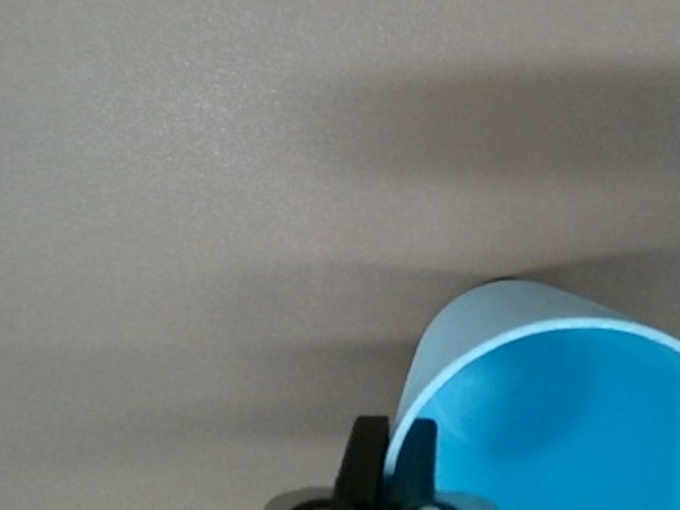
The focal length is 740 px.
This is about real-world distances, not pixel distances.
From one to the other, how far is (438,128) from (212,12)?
7.2cm

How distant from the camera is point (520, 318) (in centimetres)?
15.9

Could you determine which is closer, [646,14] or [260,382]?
[646,14]

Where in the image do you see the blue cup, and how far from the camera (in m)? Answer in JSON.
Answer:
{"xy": [596, 453], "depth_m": 0.210}

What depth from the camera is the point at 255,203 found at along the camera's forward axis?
0.724 ft

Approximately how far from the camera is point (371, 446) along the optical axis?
15.0 centimetres

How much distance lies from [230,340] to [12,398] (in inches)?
2.76

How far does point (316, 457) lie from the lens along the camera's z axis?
23.2 centimetres

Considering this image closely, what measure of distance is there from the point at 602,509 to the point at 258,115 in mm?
146

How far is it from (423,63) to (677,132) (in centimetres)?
7.5

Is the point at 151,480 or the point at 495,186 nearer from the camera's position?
the point at 495,186

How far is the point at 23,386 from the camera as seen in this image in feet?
0.792

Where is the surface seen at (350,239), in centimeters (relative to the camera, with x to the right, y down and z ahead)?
(0.4, -0.5, 21.8)

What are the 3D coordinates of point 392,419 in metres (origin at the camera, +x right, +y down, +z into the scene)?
(0.016, 0.049, 0.226)

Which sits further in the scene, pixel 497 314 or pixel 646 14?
pixel 646 14

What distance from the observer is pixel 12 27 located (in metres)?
0.222

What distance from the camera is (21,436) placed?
0.244 meters

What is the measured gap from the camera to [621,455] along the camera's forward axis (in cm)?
20.2
